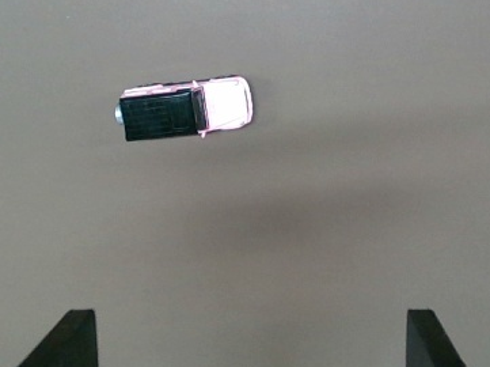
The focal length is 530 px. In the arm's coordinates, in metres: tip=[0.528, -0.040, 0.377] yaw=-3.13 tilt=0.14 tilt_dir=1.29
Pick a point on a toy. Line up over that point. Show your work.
Toy: at (187, 108)
Spot straight below the gripper: (291, 97)
Error right in the picture: about -0.095 m
Error up in the picture: about 0.000 m
Picture right, in the arm's axes = (cos(yaw), sin(yaw)) = (cos(-3.13), sin(-3.13)) = (-1.000, -0.012)
Picture up, in the arm's axes = (-sin(yaw), cos(yaw)) = (0.012, -1.000)
Move = error right * picture right + error up * picture up = -0.095 * (-1.000, -0.012) + 0.000 * (0.012, -1.000) = (0.095, 0.001) m
Goal = tip + move = (0.528, -0.040) + (0.095, 0.001) = (0.623, -0.039) m
Length of the move = sqrt(0.095^2 + 0.001^2) = 0.095 m
Lined up before the move (within 0.02 m)? 0.095 >= 0.02, so no
